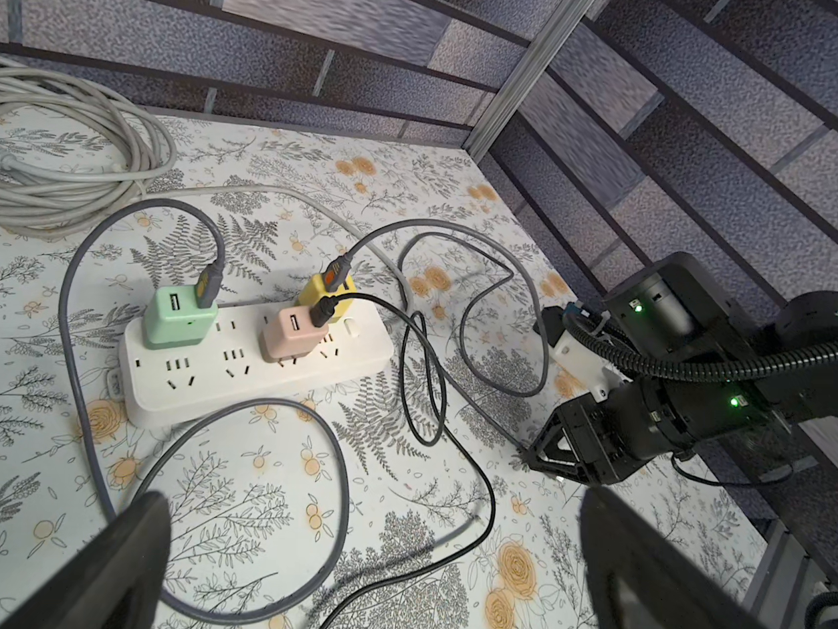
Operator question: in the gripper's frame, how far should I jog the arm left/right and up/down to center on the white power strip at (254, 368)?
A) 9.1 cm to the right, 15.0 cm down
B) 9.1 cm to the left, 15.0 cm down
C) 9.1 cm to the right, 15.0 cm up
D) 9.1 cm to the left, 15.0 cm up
B) 9.1 cm to the left, 15.0 cm down
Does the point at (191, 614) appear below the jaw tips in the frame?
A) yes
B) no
A) yes
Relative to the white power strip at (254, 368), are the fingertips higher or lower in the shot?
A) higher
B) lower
B) lower
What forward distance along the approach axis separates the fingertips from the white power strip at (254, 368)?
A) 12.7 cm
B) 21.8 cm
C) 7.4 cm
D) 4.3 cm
B) 21.8 cm
